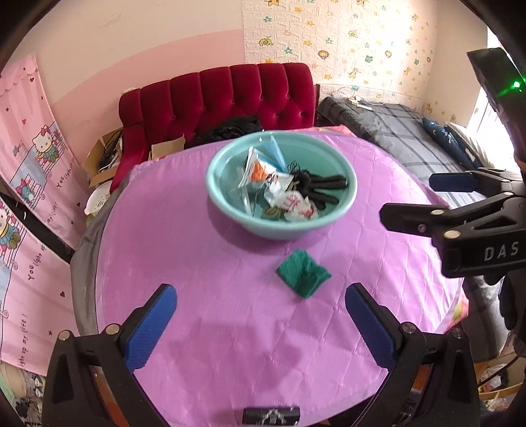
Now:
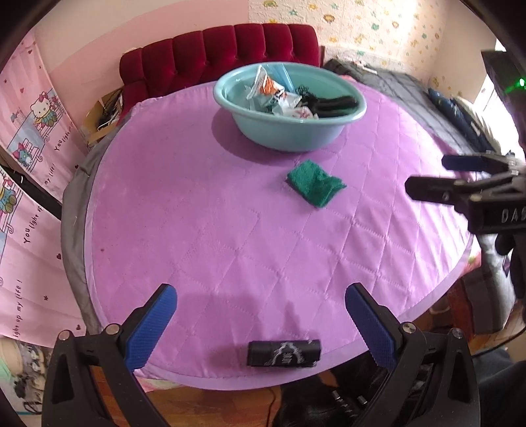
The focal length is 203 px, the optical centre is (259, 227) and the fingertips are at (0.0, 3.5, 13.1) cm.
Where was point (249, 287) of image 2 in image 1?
[243, 367]
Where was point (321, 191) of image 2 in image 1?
[308, 282]
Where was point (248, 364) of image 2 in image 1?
[243, 422]
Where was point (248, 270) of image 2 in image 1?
[242, 354]
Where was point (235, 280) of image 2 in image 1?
[232, 361]
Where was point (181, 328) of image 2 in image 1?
[190, 396]
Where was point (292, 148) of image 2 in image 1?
[283, 238]
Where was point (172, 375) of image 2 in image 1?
out of view
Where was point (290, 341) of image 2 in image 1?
[276, 408]
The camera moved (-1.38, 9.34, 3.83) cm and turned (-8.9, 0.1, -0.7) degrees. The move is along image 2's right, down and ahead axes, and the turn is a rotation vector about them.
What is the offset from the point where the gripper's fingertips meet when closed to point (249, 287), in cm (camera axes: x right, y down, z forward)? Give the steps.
Same point in image 1: (243, 367)
Lens distortion: too large to triangulate
Depth ≈ 23.7 cm
Right of the camera ≈ -1.2 cm
Down from the camera ≈ 7.3 cm
Offset = (right, down, depth) − fingertips = (-1.2, 7.3, 23.7) − (0.0, 3.5, 13.1) = (-1.2, 3.8, 10.6) cm
Between the fingers? no
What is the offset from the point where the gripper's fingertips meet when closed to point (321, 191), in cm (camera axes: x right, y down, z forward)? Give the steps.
Same point in image 1: (308, 282)
Lens distortion: too large to triangulate
Depth ≈ 28.0 cm
Right of the camera ≈ 9.0 cm
Down from the camera ≈ -5.3 cm
Offset = (right, down, depth) − fingertips = (9.0, -5.3, 28.0) − (0.0, 3.5, 13.1) = (9.0, -8.8, 14.9) cm
Between the fingers? no
